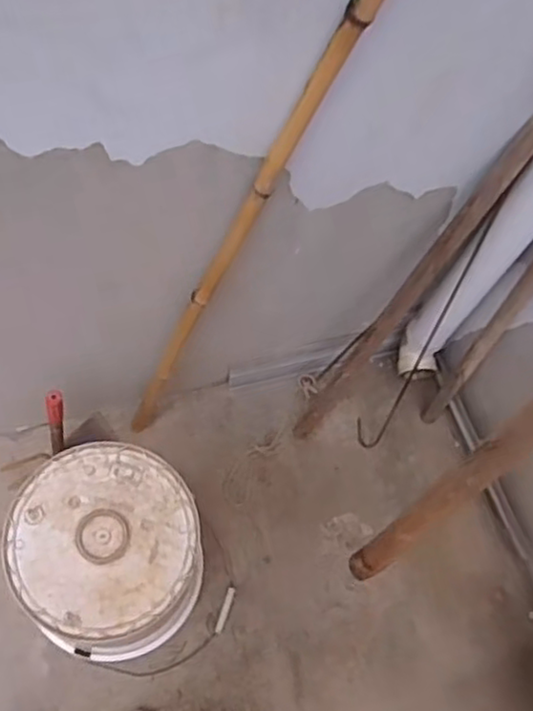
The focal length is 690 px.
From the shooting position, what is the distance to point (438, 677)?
128.5cm

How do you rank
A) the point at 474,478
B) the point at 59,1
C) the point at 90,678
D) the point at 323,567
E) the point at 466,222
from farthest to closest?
the point at 323,567 → the point at 90,678 → the point at 466,222 → the point at 474,478 → the point at 59,1

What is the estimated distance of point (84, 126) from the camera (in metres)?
0.700

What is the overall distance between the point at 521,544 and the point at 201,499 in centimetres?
62.3

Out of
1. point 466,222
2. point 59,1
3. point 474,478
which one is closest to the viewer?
point 59,1

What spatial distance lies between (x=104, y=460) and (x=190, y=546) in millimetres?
171

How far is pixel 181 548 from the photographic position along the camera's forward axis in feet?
3.080

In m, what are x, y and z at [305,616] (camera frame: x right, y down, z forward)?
(0.070, 0.482, 1.284)

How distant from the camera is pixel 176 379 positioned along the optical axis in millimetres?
1409

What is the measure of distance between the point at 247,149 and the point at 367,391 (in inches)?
30.42

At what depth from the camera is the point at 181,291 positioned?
0.997 m

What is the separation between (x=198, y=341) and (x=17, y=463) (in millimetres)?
418

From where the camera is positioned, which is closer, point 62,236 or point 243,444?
point 62,236

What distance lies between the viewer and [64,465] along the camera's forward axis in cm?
95.9

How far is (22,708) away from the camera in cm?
116.0

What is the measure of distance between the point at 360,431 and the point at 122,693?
66.5 centimetres

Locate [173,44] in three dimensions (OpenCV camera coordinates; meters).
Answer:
(-0.089, -0.296, 0.642)

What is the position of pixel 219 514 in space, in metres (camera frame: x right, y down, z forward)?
(-0.094, 0.312, 1.352)

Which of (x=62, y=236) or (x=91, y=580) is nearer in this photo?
(x=62, y=236)

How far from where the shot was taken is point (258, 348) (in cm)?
139.4

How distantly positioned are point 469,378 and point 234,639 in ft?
2.141

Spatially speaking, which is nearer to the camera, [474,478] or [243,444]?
[474,478]

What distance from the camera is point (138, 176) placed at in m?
0.788
